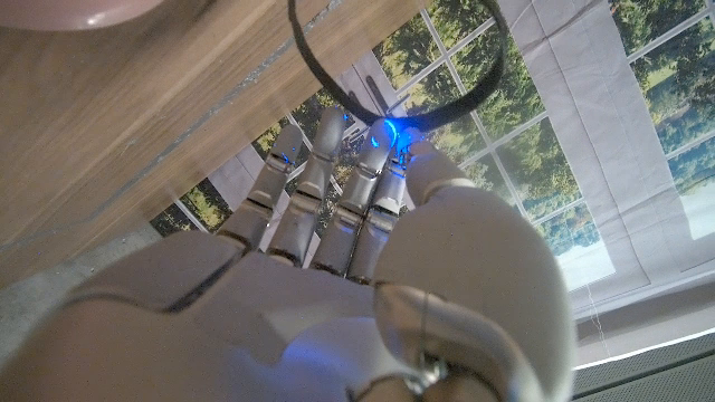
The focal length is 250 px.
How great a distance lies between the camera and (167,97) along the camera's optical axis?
22.6 centimetres

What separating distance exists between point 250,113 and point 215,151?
0.122m

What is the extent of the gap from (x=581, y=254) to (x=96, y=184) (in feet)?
2.830

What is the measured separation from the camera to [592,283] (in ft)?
1.920

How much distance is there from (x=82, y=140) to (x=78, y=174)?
0.070 metres

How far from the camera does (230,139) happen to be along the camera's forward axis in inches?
17.71

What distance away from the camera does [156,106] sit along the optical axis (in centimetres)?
22.8

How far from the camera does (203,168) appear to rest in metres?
0.509

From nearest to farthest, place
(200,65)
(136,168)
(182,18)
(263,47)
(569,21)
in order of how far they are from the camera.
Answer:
(182,18) < (200,65) < (263,47) < (136,168) < (569,21)

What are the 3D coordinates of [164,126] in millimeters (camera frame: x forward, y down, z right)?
(267, -82, -210)

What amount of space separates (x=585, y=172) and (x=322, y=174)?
0.622 metres

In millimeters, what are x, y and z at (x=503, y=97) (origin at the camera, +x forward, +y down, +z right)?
(497, -206, 281)

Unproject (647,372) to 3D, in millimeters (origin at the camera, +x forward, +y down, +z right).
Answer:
(1008, 604, 1147)

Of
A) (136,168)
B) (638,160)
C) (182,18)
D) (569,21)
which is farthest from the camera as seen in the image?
(638,160)

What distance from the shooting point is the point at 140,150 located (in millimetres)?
281

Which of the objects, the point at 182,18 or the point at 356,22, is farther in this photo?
the point at 356,22

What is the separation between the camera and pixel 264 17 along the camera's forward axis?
20.8cm

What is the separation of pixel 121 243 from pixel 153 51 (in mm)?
634

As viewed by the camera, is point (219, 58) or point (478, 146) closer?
point (219, 58)

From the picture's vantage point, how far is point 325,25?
28.6cm

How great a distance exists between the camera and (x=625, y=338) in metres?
0.585

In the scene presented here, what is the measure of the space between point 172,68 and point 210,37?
3.9 centimetres
